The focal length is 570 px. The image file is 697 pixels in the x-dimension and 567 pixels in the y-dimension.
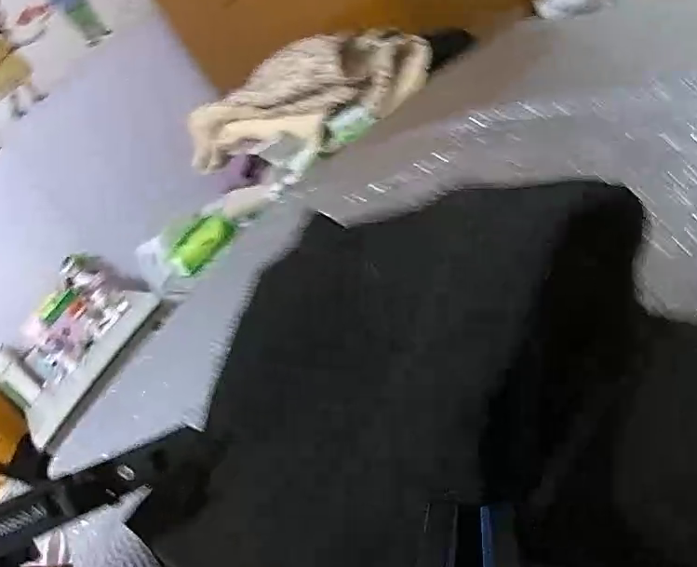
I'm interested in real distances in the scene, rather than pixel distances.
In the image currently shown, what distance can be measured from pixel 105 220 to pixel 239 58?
578mm

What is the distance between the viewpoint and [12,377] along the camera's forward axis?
1.232 m

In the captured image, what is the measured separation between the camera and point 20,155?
140.3 cm

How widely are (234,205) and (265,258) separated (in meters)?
0.672

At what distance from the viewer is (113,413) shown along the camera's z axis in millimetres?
443

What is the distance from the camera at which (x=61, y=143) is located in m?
1.473

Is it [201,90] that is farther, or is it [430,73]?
[201,90]

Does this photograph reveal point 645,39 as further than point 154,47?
No

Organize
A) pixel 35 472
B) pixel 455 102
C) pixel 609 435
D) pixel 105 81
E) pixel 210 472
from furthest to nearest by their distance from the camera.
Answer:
pixel 105 81 > pixel 35 472 > pixel 455 102 > pixel 210 472 > pixel 609 435

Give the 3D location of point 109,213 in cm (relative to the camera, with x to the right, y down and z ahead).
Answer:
(-69.8, -21.6, 155.9)

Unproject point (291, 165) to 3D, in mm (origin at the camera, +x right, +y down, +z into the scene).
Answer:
(-100, -200, 960)

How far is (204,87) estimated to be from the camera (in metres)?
1.711

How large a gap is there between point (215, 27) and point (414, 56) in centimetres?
83.1

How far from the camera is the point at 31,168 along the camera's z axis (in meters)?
1.424

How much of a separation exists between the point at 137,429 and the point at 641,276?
0.337m

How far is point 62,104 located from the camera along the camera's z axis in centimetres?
146.5

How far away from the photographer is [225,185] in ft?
3.724

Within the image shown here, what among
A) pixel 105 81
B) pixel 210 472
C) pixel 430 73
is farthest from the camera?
pixel 105 81

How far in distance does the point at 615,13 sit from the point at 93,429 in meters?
0.632

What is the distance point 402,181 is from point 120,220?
136.4 cm

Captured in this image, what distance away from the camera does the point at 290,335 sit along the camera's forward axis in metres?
0.264

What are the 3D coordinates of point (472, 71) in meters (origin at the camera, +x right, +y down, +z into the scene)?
(0.123, -0.233, 0.585)

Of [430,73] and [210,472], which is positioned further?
[430,73]
